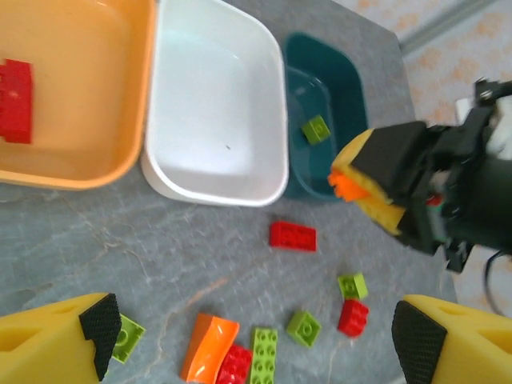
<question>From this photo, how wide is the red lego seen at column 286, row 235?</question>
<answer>Best guess: 32 mm.</answer>
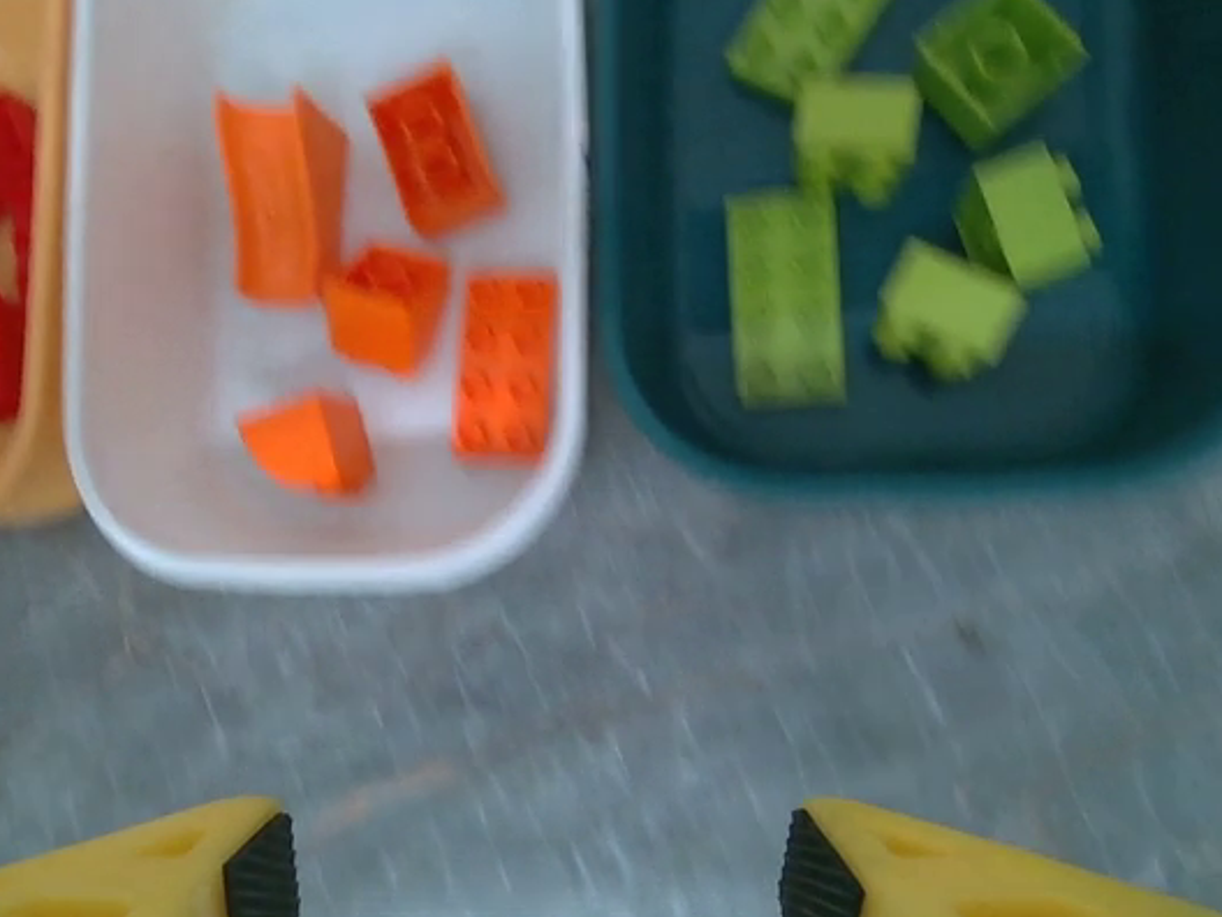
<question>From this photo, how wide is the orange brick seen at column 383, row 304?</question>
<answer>Best guess: 40 mm.</answer>
